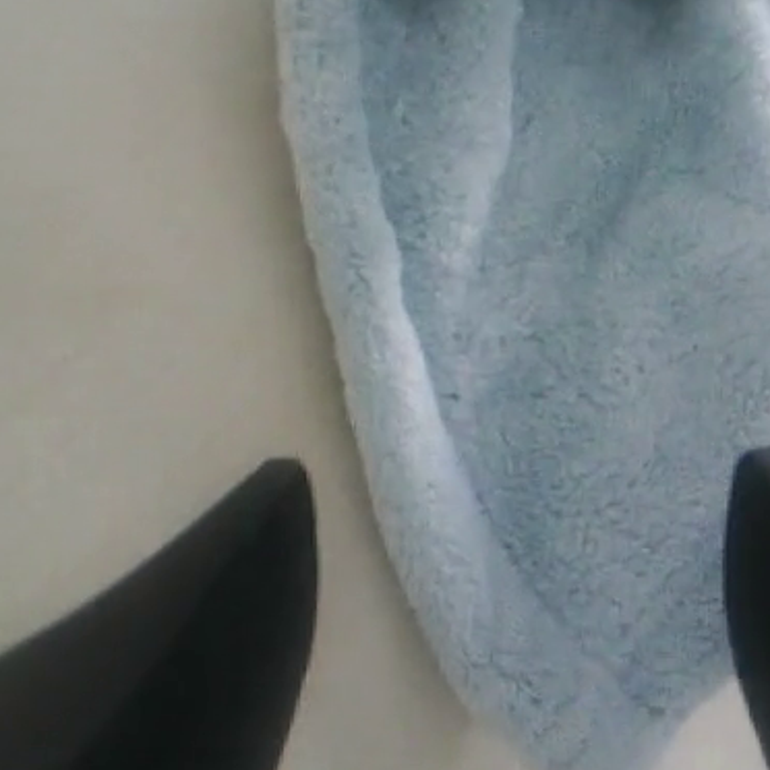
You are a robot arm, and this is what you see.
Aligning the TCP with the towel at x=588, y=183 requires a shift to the right.
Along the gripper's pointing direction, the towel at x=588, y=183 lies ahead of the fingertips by 119 millimeters.
